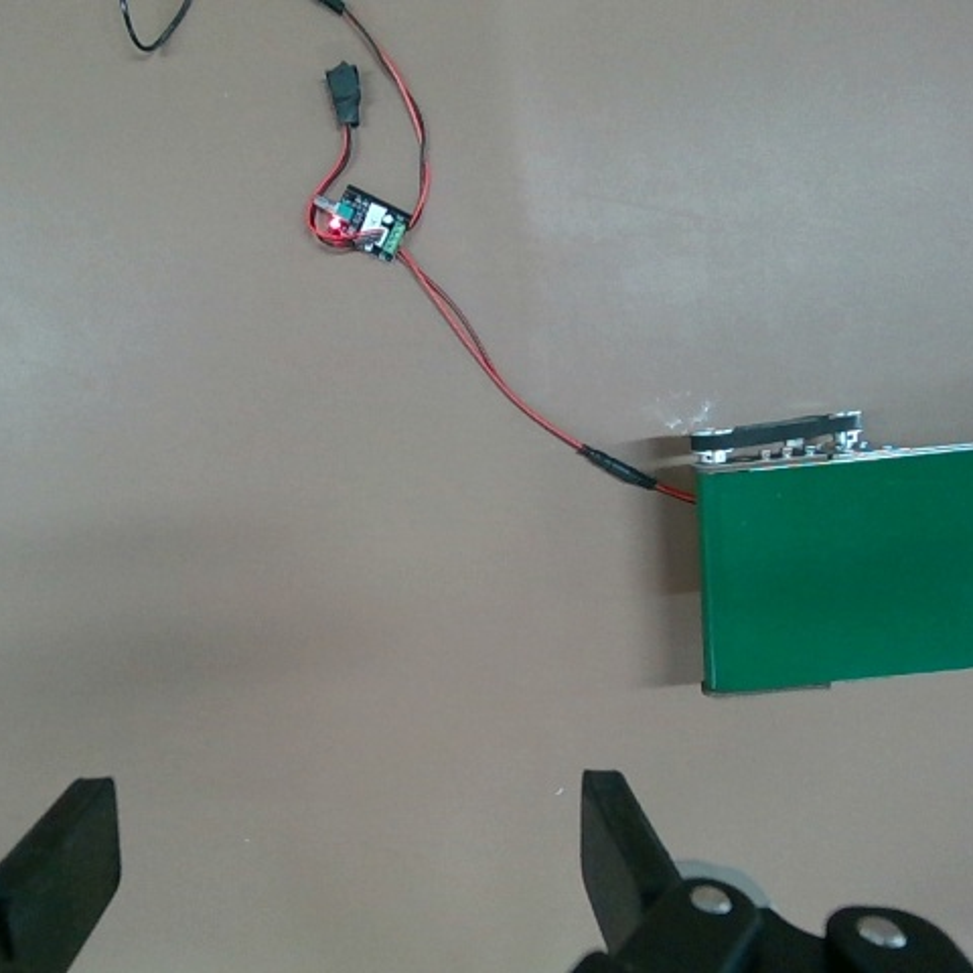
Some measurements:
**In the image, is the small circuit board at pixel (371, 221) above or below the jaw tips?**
above

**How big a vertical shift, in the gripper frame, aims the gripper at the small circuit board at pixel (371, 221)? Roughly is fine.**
215 millimeters up

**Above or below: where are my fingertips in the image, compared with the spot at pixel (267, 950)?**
above

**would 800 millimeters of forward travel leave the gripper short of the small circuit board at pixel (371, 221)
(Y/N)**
N

